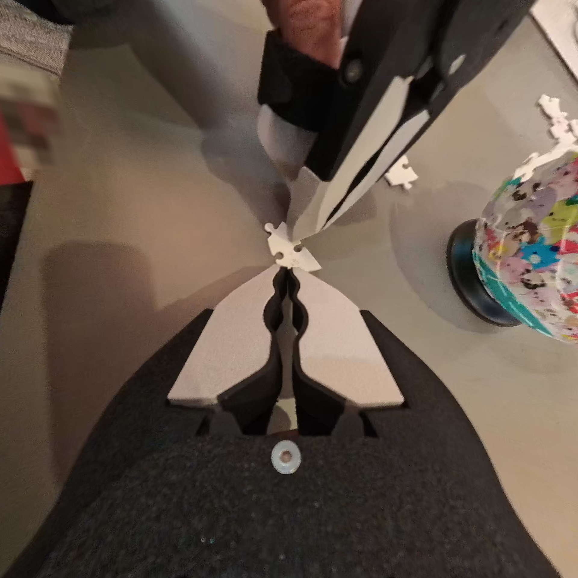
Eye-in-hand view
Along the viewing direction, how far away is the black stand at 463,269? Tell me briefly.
Around 18.4 cm.
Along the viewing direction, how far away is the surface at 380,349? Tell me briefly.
Around 7.9 cm.
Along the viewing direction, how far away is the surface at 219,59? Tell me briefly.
Around 18.3 cm.
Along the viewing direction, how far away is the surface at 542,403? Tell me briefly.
Around 18.1 cm.
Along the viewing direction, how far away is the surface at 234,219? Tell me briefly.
Around 15.8 cm.
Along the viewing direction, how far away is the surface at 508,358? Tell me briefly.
Around 18.3 cm.
